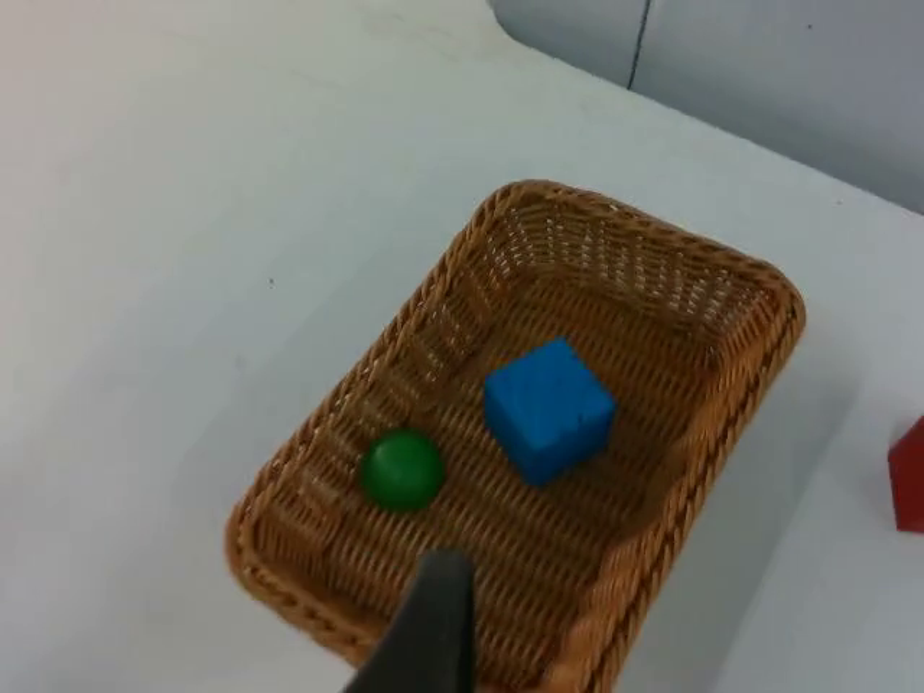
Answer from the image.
Before I pick it up, is the green ball wider than 5.6cm? Yes or no? no
How far does the red cube at (910, 474) lie from the point of view of this shot, in centimetres? Tell me briefly. The camera is 47.4cm from the red cube at (910, 474).
What's the camera depth reading for the basket, in centimetres? Tell me briefly. Somewhere near 50.9cm.
